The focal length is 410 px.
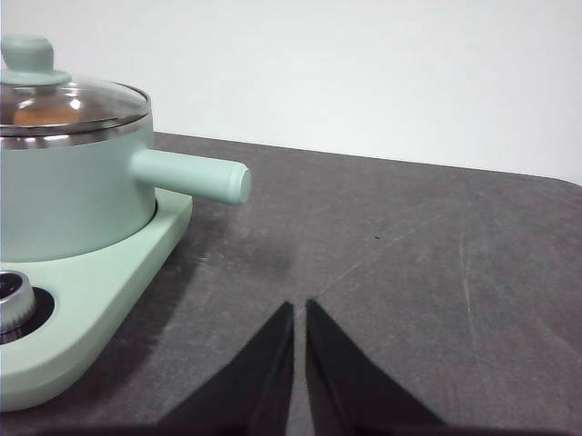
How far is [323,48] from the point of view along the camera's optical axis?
667 mm

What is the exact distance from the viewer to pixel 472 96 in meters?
0.676

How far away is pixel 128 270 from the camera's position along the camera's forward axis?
0.925 ft

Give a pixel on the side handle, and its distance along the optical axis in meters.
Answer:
(196, 176), 0.292 meters

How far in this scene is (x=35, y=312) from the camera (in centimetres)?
23.4

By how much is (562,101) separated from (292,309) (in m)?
0.724

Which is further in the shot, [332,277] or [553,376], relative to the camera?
[332,277]

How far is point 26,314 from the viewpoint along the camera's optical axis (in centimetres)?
22.8

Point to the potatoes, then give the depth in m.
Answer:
[42, 116], 0.256 m

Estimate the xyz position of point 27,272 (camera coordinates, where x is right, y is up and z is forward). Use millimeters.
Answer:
(-176, -37, 268)

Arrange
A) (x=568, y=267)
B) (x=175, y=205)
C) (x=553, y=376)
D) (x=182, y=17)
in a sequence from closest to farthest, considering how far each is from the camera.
(x=553, y=376) < (x=175, y=205) < (x=568, y=267) < (x=182, y=17)

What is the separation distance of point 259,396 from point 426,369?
0.263m

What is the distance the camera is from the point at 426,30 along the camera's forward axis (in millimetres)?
641

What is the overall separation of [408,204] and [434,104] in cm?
22.5

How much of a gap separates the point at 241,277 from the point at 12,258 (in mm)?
176

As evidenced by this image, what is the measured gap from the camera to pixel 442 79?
0.669m

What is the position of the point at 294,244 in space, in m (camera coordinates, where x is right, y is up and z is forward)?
(-0.004, -0.030, 0.440)

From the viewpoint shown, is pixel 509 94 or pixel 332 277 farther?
pixel 509 94

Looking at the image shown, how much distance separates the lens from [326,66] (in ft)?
2.227
